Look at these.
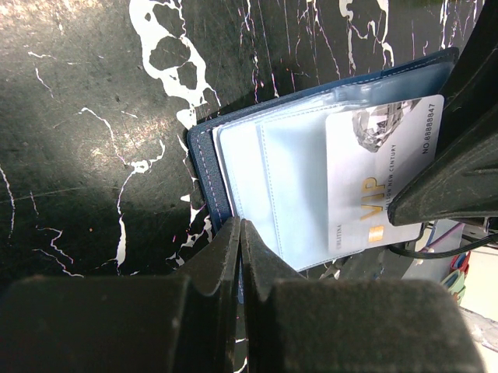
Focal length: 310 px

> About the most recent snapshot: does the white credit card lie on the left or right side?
right
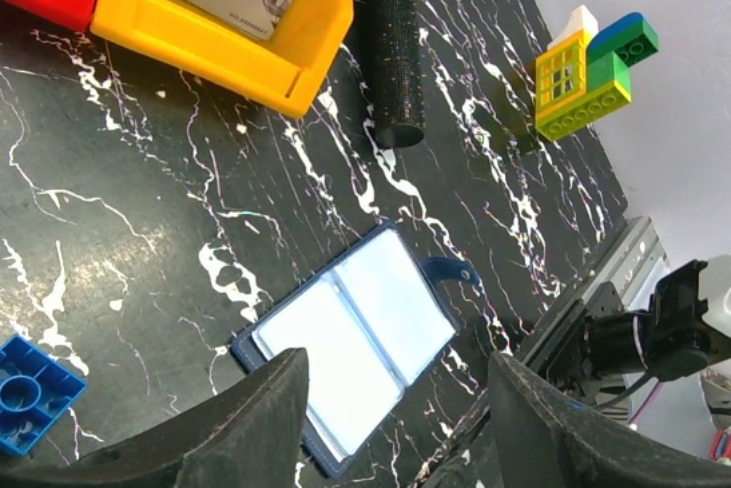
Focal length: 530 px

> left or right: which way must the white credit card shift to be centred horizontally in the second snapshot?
right
